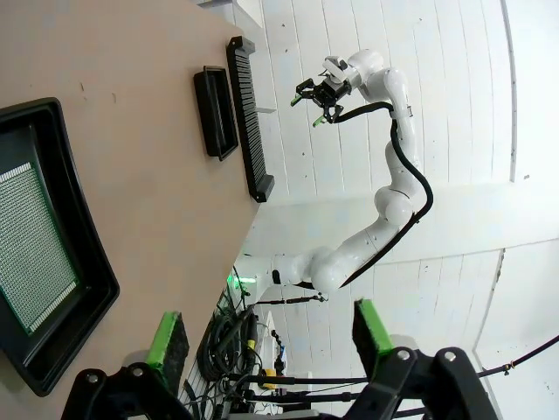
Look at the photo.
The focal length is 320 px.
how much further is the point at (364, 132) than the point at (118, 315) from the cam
1.62 m.
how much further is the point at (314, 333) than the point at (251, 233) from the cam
0.34 m.
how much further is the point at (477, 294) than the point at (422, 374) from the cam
2.09 m.
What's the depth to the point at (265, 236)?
2.20 m.
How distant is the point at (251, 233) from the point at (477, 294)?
1.91 m.
